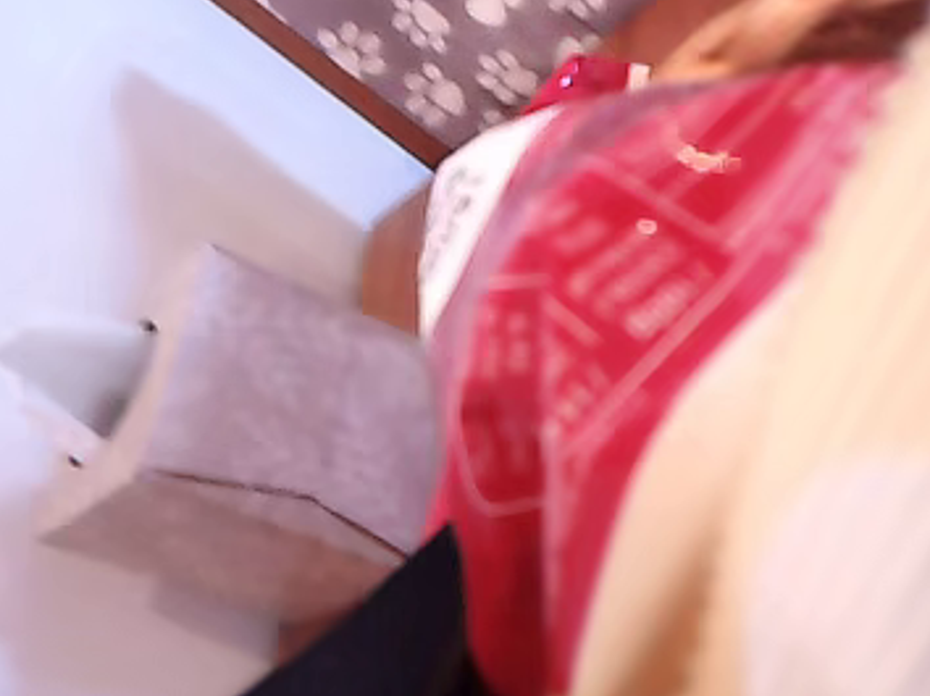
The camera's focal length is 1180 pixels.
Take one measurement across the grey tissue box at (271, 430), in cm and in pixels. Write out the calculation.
Physical span ≈ 14.1 cm
Endpoints: (197, 593), (331, 302)
Apparent span = √((331 - 197)² + (593 - 302)²) = 320 px
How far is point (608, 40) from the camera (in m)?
0.54
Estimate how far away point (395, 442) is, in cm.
47.6
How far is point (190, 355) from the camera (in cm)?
43.4
